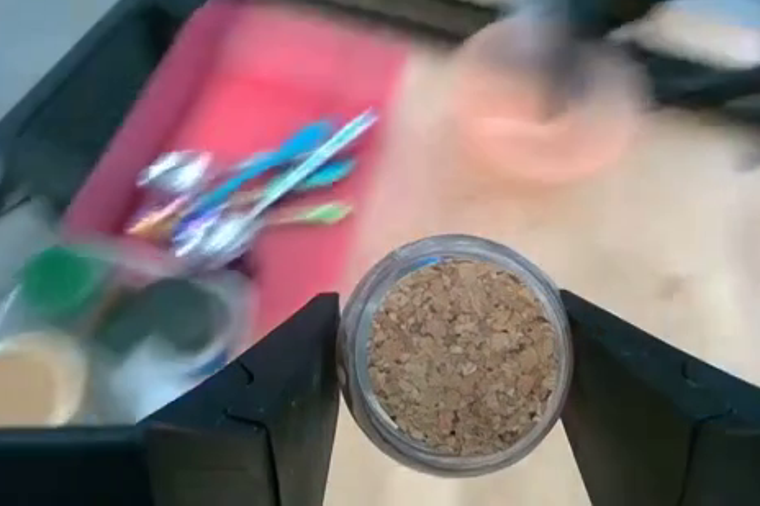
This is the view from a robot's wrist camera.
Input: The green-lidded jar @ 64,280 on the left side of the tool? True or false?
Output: True
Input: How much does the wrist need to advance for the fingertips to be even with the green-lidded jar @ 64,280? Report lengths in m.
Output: 0.162 metres along the approach axis.
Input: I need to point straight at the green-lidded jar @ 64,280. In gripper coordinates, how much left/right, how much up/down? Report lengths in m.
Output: It's 0.188 metres left and 0.076 metres down in the gripper's frame.
